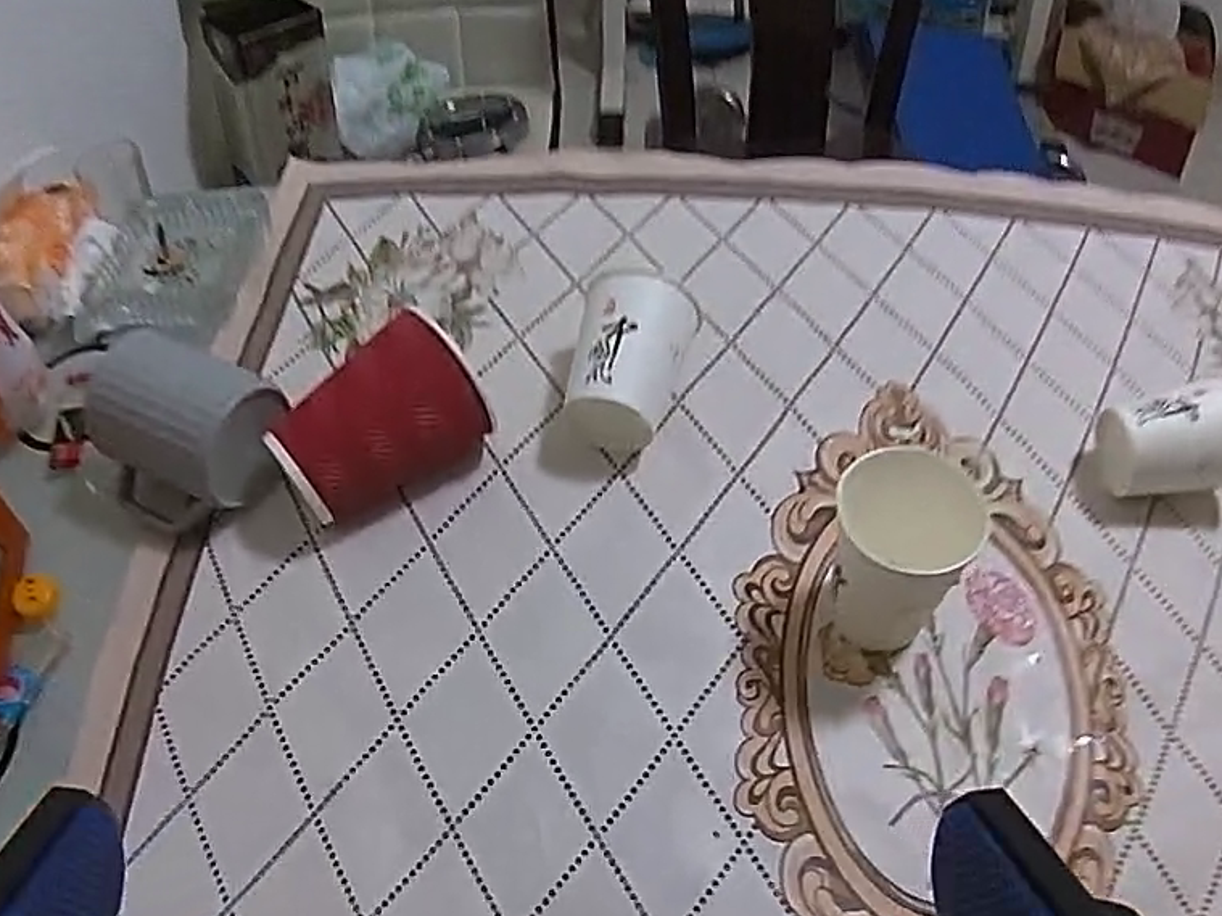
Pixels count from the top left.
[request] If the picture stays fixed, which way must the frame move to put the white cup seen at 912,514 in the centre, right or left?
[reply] right
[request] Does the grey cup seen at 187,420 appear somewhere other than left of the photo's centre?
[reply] no
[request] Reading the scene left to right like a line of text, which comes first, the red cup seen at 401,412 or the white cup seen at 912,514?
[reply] the red cup
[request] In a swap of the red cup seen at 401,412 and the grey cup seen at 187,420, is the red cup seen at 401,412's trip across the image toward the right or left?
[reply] left
